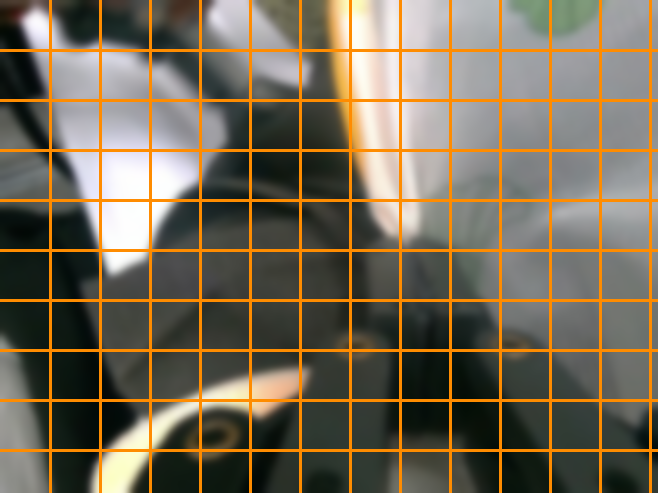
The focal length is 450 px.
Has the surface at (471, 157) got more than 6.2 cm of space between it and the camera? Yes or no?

yes

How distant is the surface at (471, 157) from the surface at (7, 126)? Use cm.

Somewhere around 145.9 cm.

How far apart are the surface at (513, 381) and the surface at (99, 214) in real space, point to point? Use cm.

Just about 23.8 cm.

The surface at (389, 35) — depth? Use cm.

I'd estimate 14.3 cm.

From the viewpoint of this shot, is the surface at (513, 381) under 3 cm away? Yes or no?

no

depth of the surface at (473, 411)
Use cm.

It's roughly 7.3 cm from the lens.

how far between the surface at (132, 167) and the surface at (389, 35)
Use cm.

Just about 18.1 cm.

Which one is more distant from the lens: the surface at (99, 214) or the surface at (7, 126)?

The farther one is the surface at (7, 126).

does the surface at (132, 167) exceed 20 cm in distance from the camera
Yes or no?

yes

